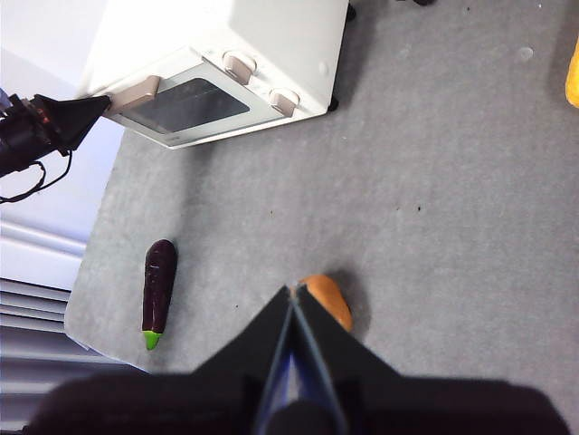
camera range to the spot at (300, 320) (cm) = 11
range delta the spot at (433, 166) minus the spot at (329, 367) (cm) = 35
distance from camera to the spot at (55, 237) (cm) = 143
